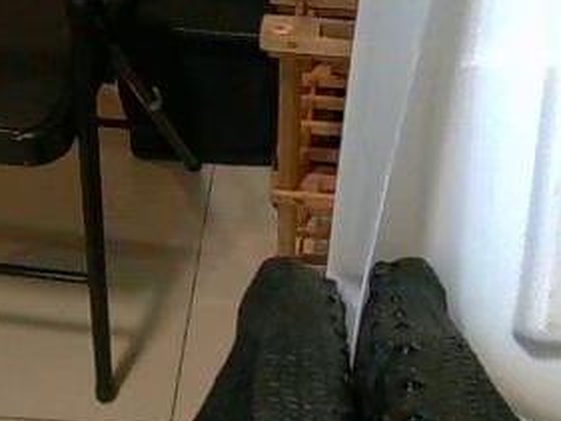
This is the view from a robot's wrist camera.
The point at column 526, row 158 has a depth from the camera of 104 millimeters.
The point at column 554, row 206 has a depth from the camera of 104 millimeters.
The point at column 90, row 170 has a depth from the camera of 776 millimeters.
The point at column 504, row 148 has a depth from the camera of 104 millimeters.
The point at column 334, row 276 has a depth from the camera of 91 millimeters.
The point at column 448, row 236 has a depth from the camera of 101 millimeters.
